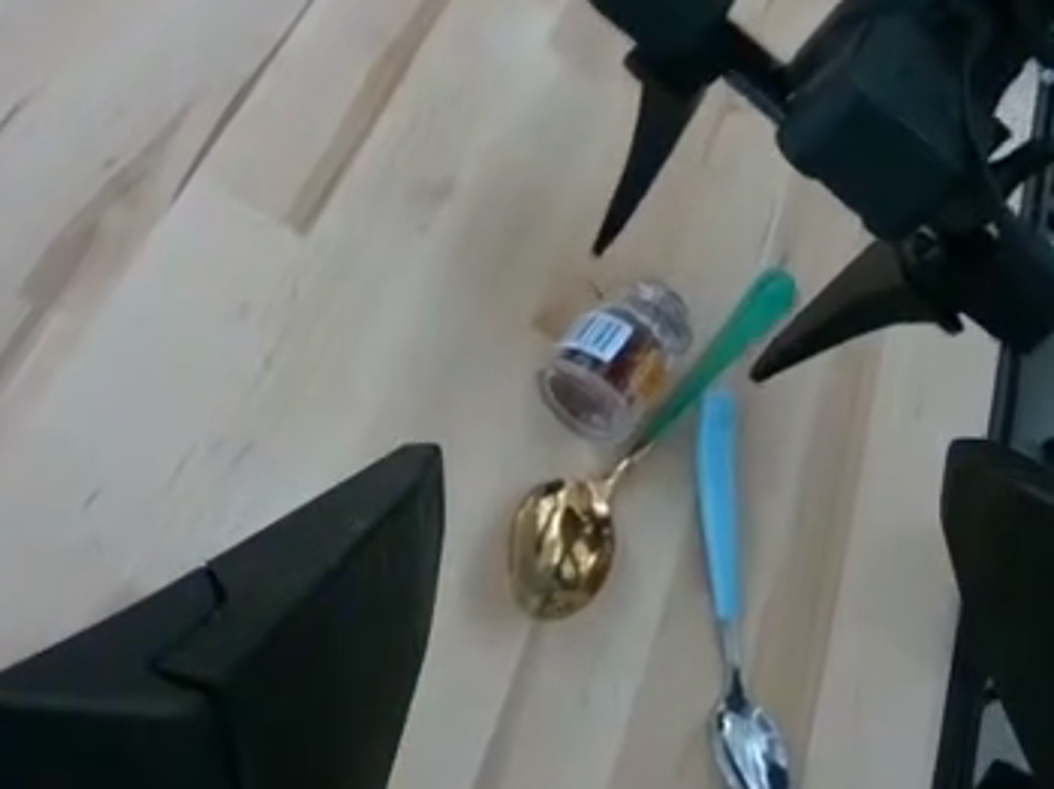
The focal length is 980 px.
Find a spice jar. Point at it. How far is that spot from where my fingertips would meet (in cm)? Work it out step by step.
Where the fingertips would meet: pixel (700, 481), depth ≈ 11.0 cm
Spice jar: pixel (624, 344), depth ≈ 34.7 cm
Forward = object depth − fingertip depth = 34.7 − 11.0 = 23.7 cm
Right of the fingertips ≈ -0.5 cm
Down from the fingertips ≈ -0.7 cm
Distance = √(forward² + right² + down²) = √(23.7² + (-0.5)² + (-0.7)²) = 23.7 cm
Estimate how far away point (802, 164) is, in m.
0.26
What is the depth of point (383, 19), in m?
0.39
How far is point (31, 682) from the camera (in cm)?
5.8
